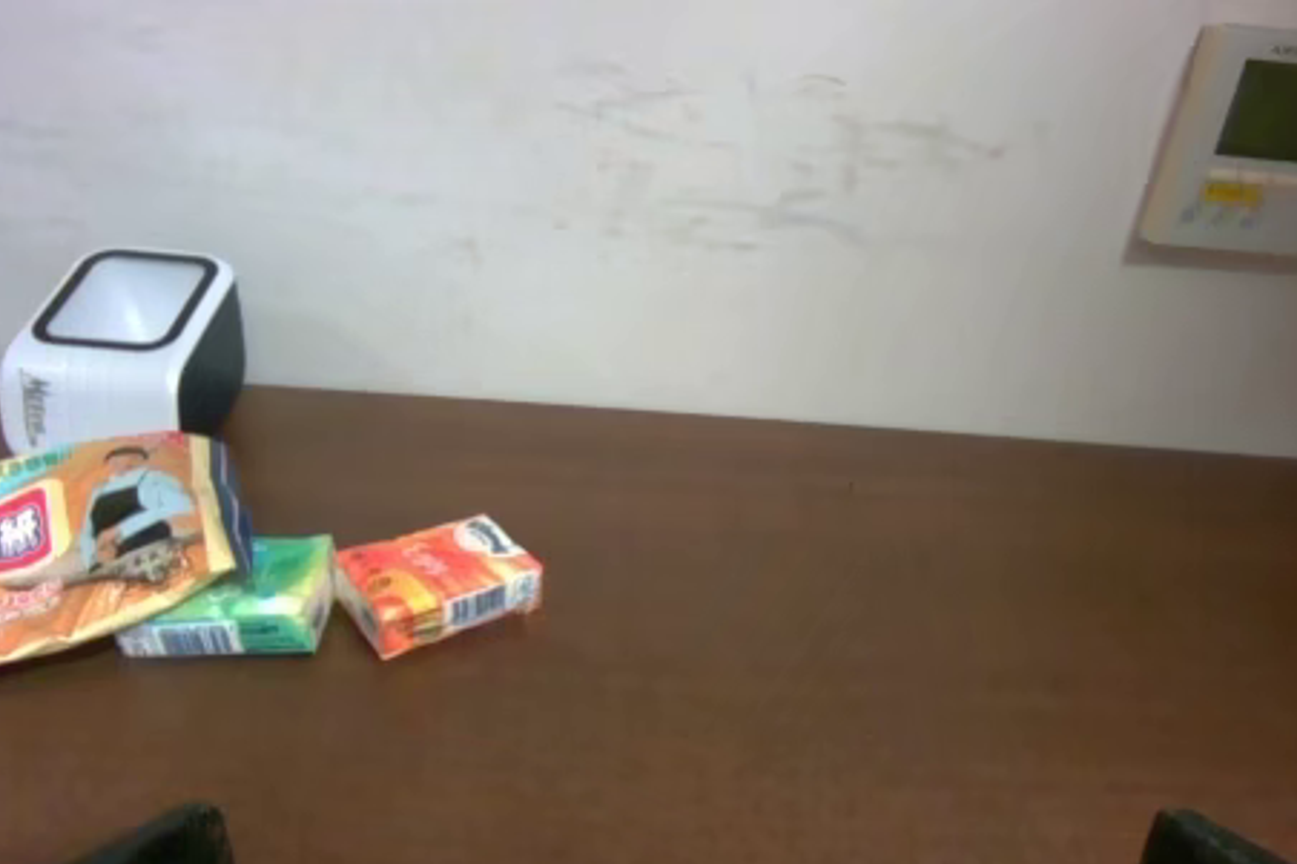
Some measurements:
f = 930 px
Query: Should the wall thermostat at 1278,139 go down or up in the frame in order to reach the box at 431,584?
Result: Down.
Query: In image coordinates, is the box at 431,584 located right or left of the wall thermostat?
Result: Left.
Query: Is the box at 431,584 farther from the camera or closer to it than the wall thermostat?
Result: Closer.
